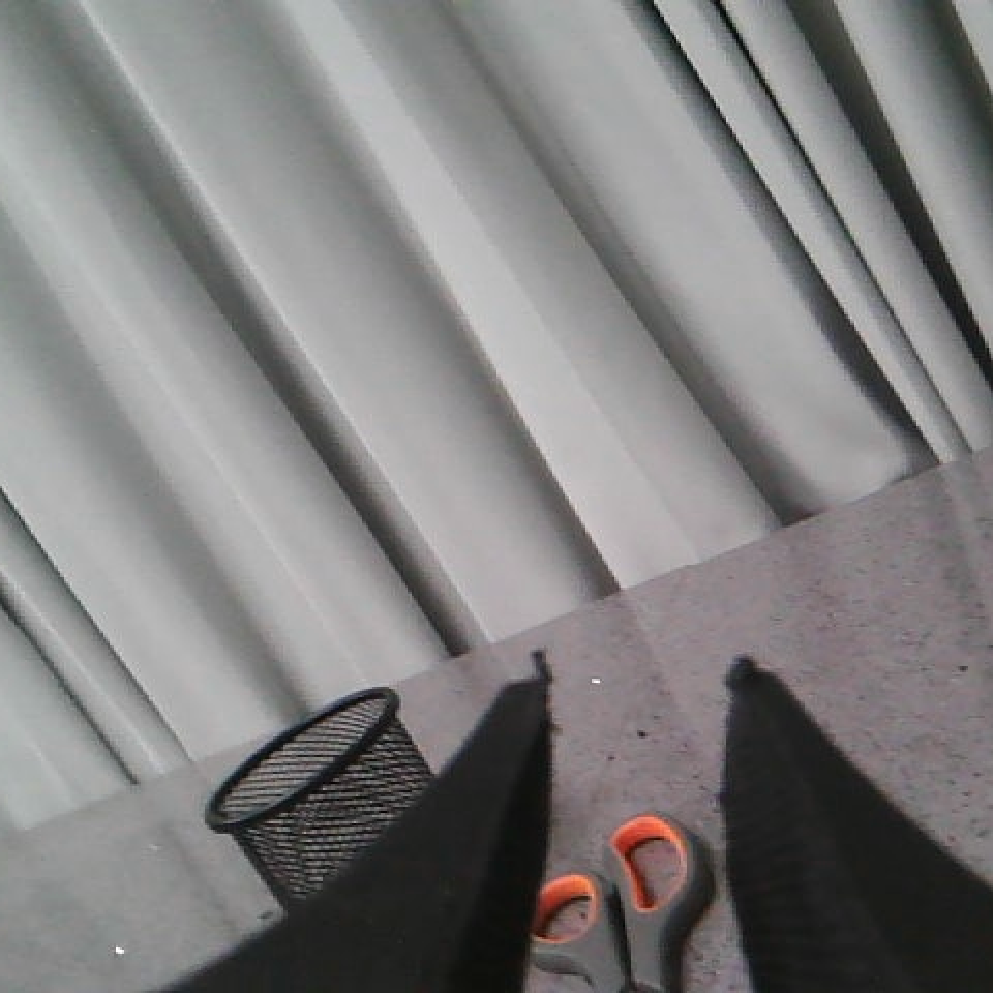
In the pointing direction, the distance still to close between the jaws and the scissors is 18 centimetres.
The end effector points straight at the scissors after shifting 0 centimetres left and 22 centimetres down.
